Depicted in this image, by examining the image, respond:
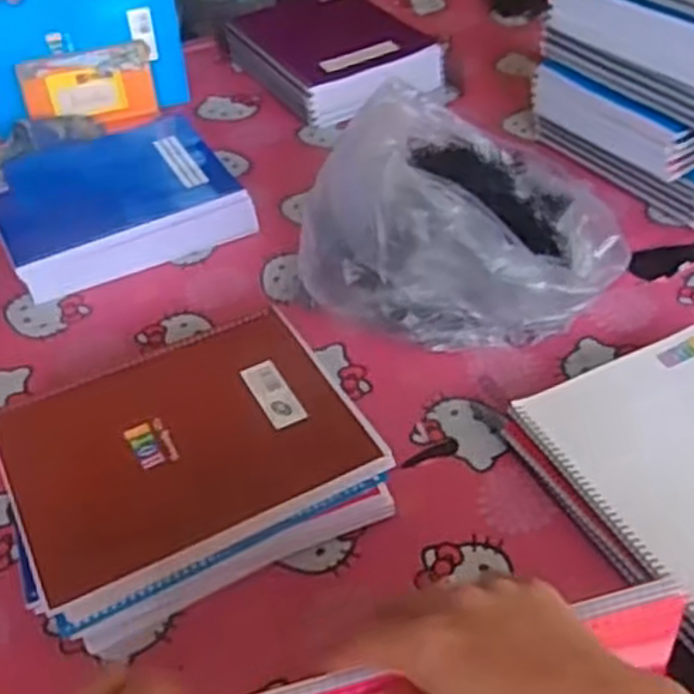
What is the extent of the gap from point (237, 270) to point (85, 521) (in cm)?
40.3

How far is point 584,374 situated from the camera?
0.835 metres

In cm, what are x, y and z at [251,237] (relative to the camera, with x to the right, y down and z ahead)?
(-10.8, -12.4, 103.0)

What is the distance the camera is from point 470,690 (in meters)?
0.371

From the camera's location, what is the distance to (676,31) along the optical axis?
34.56 inches

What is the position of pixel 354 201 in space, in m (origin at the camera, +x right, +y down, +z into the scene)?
(0.007, -0.138, 0.856)

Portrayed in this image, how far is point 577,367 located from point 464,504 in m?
0.190

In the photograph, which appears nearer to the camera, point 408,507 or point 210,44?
point 408,507

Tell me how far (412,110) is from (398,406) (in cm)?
32.6

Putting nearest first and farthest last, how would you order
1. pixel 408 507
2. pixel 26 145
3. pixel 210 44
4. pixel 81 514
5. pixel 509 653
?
pixel 509 653, pixel 81 514, pixel 408 507, pixel 26 145, pixel 210 44

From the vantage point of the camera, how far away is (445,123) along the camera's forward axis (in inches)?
37.63

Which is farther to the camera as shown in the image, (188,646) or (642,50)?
(642,50)

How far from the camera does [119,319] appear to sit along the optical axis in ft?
3.105

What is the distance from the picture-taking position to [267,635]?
0.675m

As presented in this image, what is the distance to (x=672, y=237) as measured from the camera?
999 mm

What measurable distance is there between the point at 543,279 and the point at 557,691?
0.506m

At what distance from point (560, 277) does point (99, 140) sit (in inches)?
26.62

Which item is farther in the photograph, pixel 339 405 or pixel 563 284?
pixel 563 284

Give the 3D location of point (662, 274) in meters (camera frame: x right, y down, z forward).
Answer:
(0.336, -0.078, 0.961)

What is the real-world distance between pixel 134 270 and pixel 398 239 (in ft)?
1.078

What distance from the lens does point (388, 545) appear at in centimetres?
72.2

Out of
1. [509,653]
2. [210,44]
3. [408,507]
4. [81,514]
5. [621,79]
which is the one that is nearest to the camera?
[509,653]

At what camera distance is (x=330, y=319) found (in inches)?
35.83
